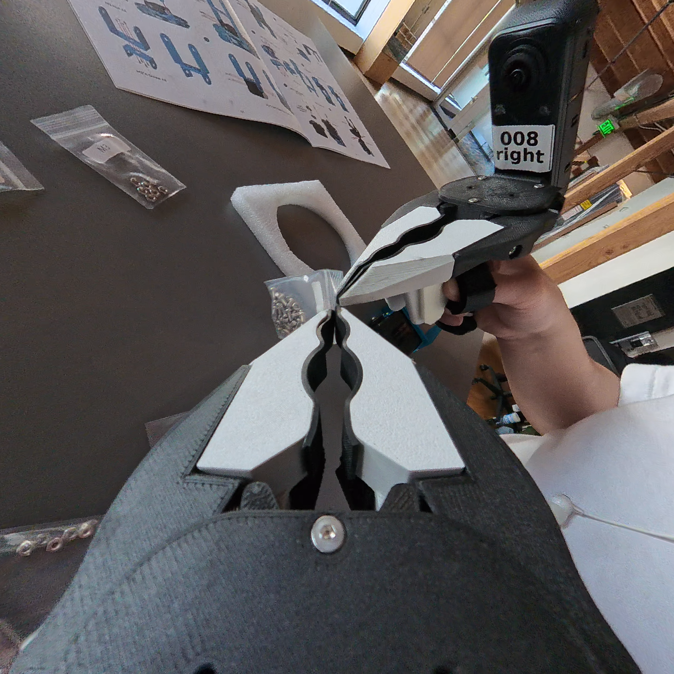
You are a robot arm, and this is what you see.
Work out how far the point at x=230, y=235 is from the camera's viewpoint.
209 millimeters, roughly.
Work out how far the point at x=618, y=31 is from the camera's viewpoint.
4585 millimeters, roughly.
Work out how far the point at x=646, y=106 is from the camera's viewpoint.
4972 millimeters, roughly.
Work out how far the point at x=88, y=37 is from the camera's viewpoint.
201 millimeters, roughly.
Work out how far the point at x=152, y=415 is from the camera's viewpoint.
133 millimeters, roughly.
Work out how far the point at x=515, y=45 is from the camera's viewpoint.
147 millimeters, roughly.
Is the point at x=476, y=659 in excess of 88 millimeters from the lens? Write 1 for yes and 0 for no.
0
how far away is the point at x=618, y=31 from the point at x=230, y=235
Approximately 8026 millimeters.
